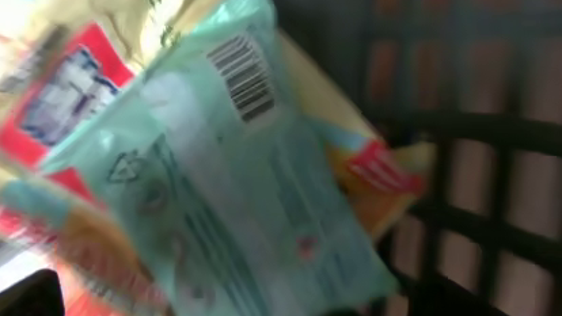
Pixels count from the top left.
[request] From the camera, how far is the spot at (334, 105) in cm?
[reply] 15.8 cm
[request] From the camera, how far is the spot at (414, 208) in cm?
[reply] 17.9 cm
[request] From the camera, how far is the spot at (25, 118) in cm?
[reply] 11.3 cm
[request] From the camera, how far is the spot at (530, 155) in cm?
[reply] 14.7 cm
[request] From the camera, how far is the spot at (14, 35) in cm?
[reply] 10.5 cm
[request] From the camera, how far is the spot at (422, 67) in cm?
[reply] 17.7 cm
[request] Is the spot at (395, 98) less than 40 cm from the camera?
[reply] yes
